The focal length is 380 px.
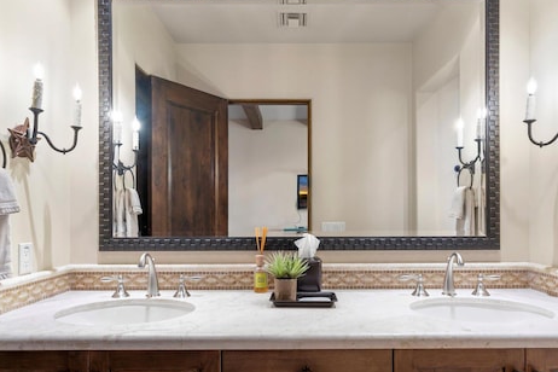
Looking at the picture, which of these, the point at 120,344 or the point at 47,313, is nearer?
the point at 120,344

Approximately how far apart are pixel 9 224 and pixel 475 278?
6.13ft

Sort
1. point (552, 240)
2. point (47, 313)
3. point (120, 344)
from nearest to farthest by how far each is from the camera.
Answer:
point (120, 344), point (47, 313), point (552, 240)

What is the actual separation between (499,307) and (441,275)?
260mm

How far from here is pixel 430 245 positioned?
5.58ft

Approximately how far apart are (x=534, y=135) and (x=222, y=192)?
144 cm

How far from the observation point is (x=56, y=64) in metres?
1.71

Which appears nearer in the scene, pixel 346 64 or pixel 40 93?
pixel 40 93

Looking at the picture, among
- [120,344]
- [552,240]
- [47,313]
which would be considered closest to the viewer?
[120,344]

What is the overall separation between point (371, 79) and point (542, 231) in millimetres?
1022

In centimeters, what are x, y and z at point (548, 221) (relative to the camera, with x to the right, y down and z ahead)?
(117, 16, 159)

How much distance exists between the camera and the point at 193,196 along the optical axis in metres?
1.77

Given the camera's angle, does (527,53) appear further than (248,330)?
Yes

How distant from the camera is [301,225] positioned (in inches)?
68.4

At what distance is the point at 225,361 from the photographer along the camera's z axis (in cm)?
108

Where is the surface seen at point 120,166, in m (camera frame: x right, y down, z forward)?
(-0.74, -0.09, 1.78)

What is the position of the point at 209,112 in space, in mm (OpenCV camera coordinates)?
(-321, -335, 1788)

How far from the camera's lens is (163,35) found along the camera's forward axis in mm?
1830

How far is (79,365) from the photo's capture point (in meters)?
1.08

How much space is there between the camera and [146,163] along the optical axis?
178cm

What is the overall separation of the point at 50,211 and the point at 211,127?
0.79 metres

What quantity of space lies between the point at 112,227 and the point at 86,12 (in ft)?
3.29

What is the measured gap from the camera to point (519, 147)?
5.67 ft
